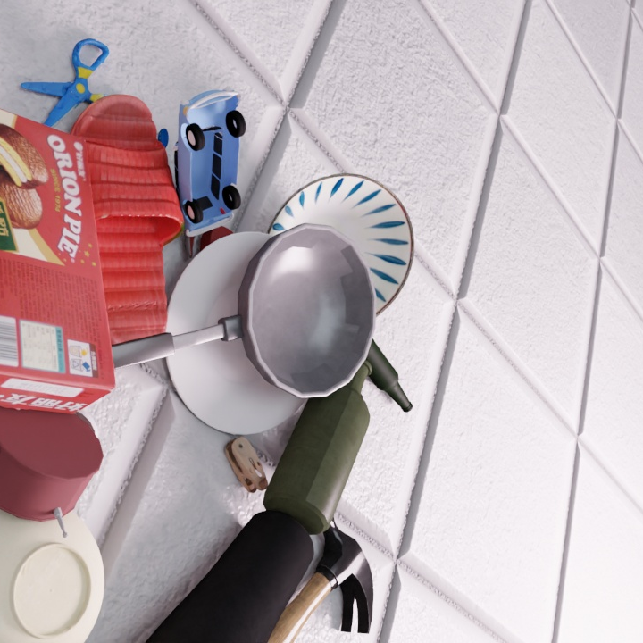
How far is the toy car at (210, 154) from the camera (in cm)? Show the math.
Opposite edges: (213, 90), (204, 232)
Real span across the view: about 13.3 cm
Apparent span = sqrt((213 - 204)^2 + (232 - 90)^2) = 142 px
Focal length: about 820 px
Distance from the camera = focal length * real span / apparent span = 820 * 13.3 / 142 = 76.8 cm
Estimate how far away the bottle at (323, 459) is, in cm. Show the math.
Opposite edges: (367, 364), (303, 526)
Real span across the view: about 18.4 cm
Apparent span = sqrt((367 - 303)^2 + (526 - 364)^2) = 174 px
Distance from the camera = focal length * real span / apparent span = 820 * 18.4 / 174 = 86.7 cm
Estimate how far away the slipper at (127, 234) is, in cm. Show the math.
Opposite edges: (111, 95), (158, 334)
Real span across the view: about 22.3 cm
Apparent span = sqrt((158 - 111)^2 + (334 - 95)^2) = 244 px
Distance from the camera = focal length * real span / apparent span = 820 * 22.3 / 244 = 74.9 cm
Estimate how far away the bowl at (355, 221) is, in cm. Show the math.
Opposite edges: (291, 195), (405, 281)
Real span across the view: about 16.1 cm
Apparent span = sqrt((405 - 291)^2 + (281 - 195)^2) = 143 px
Distance from the camera = focal length * real span / apparent span = 820 * 16.1 / 143 = 92.3 cm
